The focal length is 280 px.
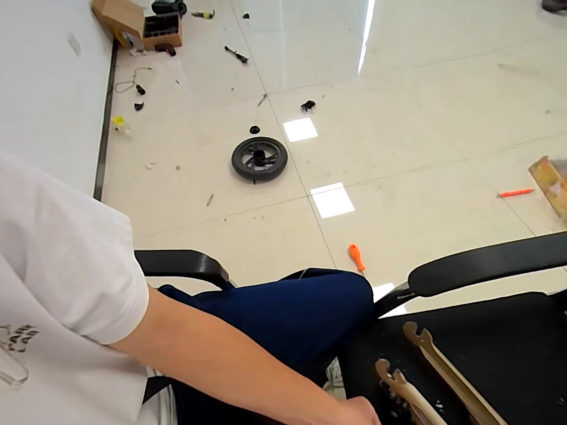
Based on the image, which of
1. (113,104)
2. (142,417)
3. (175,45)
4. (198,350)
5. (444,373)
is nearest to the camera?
(198,350)

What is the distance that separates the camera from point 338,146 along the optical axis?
1.463 metres

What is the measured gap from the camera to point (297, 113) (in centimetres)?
160.5

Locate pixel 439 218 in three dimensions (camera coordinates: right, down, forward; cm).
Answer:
(67.6, 2.5, 121.8)

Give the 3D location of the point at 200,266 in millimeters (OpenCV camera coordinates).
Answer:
(-124, 81, 420)

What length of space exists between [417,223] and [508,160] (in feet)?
1.913

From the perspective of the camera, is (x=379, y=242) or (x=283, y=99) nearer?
(x=379, y=242)

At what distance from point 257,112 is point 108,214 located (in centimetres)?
154.4

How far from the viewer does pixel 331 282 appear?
51.8cm

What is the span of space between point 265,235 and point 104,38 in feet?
5.567

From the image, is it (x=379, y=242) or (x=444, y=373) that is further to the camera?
(x=379, y=242)

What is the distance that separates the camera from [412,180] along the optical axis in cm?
131.6

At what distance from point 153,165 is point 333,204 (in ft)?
3.015

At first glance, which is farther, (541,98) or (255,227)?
(541,98)

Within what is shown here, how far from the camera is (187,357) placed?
1.000ft

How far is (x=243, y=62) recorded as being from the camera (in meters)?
2.009

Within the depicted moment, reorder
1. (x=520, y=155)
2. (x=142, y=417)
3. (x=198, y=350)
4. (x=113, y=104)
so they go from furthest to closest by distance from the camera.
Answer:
(x=113, y=104)
(x=520, y=155)
(x=142, y=417)
(x=198, y=350)

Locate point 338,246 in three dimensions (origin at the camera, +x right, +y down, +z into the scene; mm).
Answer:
(256, 158, 1312)

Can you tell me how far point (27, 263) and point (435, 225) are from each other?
1322 mm

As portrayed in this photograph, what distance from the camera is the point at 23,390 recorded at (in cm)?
19.3

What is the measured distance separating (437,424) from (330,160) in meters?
1.134

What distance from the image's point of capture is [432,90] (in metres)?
1.732

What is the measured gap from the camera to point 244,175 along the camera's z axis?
52.78 inches
